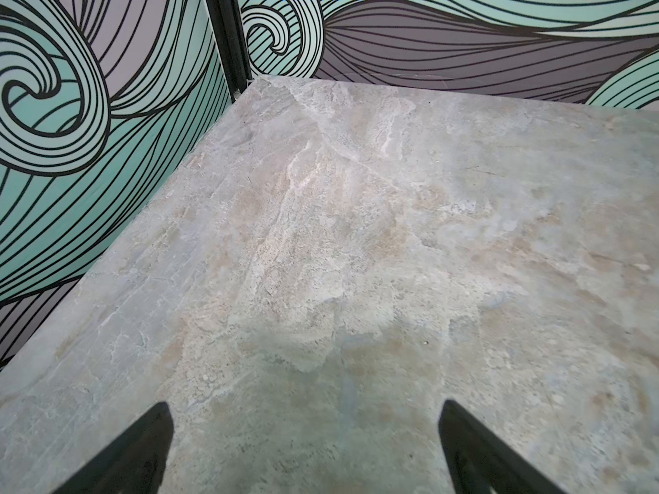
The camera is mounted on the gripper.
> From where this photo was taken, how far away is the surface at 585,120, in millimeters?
319 mm
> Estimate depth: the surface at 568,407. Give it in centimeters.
15.9 cm
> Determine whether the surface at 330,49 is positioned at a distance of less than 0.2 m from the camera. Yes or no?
no
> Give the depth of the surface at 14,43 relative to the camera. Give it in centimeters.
18.0 cm
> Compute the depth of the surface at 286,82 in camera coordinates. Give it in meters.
0.380 m
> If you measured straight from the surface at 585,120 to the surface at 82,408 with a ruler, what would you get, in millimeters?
493 mm
